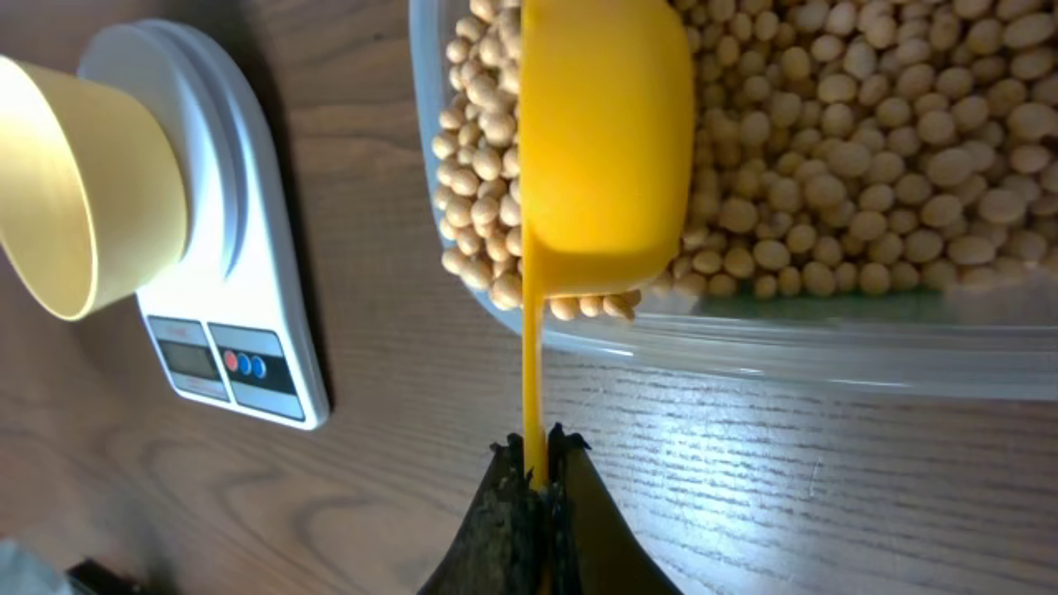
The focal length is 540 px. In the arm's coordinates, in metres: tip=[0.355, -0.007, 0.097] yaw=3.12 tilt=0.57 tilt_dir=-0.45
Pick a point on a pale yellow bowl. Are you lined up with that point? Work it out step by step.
Pale yellow bowl: pixel (93, 204)
Spot straight below the gripper: (683, 338)
Gap right in the picture ≈ -0.218 m
Gap up in the picture ≈ 0.044 m
Picture right, in the arm's axes = (cos(yaw), sin(yaw)) = (cos(3.12), sin(3.12)) = (-1.000, 0.022)
Picture up, in the arm's axes = (-sin(yaw), cos(yaw)) = (-0.022, -1.000)
Move = gap right * picture right + gap up * picture up = -0.218 * (-1.000, 0.022) + 0.044 * (-0.022, -1.000) = (0.217, -0.049) m
Goal = tip + move = (0.355, -0.007) + (0.217, -0.049) = (0.572, -0.056) m
Length of the move = sqrt(0.217^2 + (-0.049)^2) = 0.222 m
Lined up (within 0.02 m)? 0.222 >= 0.02, so no
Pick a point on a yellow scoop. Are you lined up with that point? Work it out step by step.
Yellow scoop: pixel (607, 76)
Spot straight below the gripper: (683, 338)
Gap right in the picture ≈ 0.003 m
Gap up in the picture ≈ 0.072 m
Picture right, in the arm's axes = (cos(yaw), sin(yaw)) = (cos(3.12), sin(3.12)) = (-1.000, 0.022)
Picture up, in the arm's axes = (-sin(yaw), cos(yaw)) = (-0.022, -1.000)
Move = gap right * picture right + gap up * picture up = 0.003 * (-1.000, 0.022) + 0.072 * (-0.022, -1.000) = (-0.005, -0.072) m
Goal = tip + move = (0.355, -0.007) + (-0.005, -0.072) = (0.350, -0.079) m
Length of the move = sqrt((-0.005)^2 + (-0.072)^2) = 0.072 m
Lined up (within 0.02 m)? 0.072 >= 0.02, so no
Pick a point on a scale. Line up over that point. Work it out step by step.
Scale: pixel (222, 306)
Spot straight below the gripper: (683, 338)
Gap right in the picture ≈ -0.247 m
Gap up in the picture ≈ -0.014 m (measured in the arm's xy plane; from this camera angle, the point appears above the landing spot)
Picture right, in the arm's axes = (cos(yaw), sin(yaw)) = (cos(3.12), sin(3.12)) = (-1.000, 0.022)
Picture up, in the arm's axes = (-sin(yaw), cos(yaw)) = (-0.022, -1.000)
Move = gap right * picture right + gap up * picture up = -0.247 * (-1.000, 0.022) + (-0.014) * (-0.022, -1.000) = (0.247, 0.009) m
Goal = tip + move = (0.355, -0.007) + (0.247, 0.009) = (0.602, 0.002) m
Length of the move = sqrt(0.247^2 + 0.009^2) = 0.247 m
Lined up already (within 0.02 m)? 0.247 >= 0.02, so no
